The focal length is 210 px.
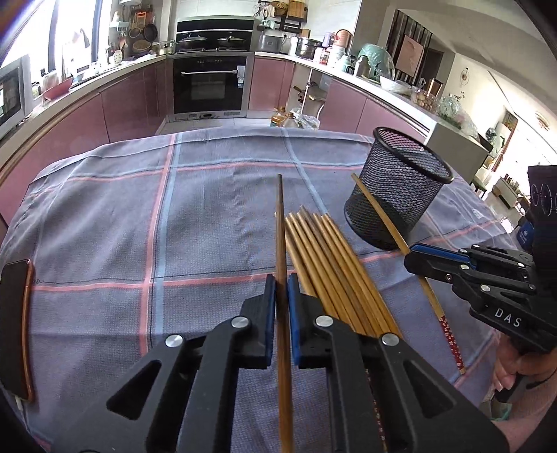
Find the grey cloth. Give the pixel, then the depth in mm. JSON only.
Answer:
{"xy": [209, 216], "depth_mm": 192}

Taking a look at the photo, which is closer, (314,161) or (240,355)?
(240,355)

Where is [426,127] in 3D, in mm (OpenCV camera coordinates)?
(507, -340, 556)

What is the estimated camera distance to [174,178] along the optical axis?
21.9 centimetres

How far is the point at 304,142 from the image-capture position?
0.32m

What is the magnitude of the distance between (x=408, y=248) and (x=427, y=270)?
1.00 inches

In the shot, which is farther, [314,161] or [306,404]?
[314,161]

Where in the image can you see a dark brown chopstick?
(280,226)

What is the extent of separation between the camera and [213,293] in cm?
14.4

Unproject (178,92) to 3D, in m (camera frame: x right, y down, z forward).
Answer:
(-1.054, -1.375, 1.718)

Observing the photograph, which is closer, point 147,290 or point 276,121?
point 147,290

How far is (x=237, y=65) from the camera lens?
1.69 metres

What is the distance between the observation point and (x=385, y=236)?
0.20 meters

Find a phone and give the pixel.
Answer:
(15, 327)

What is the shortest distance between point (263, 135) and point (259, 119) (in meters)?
2.16

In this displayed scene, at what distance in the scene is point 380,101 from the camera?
0.76 meters

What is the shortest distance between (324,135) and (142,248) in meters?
0.32

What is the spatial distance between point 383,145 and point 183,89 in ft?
7.63

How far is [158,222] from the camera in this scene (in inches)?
6.89

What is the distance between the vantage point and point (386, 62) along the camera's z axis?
1.12 metres
